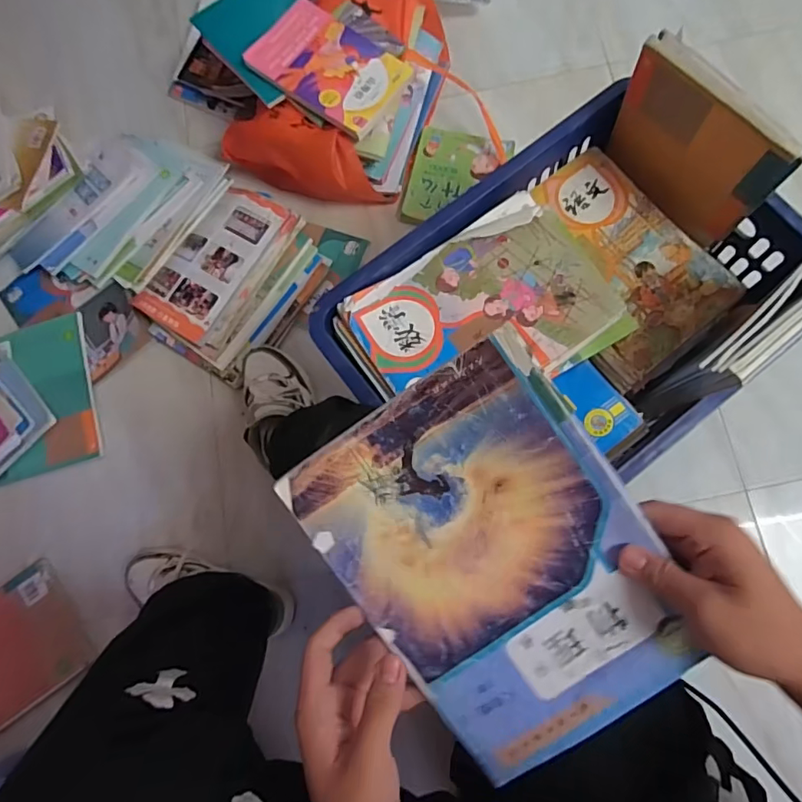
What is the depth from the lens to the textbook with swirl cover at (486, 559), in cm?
32.6
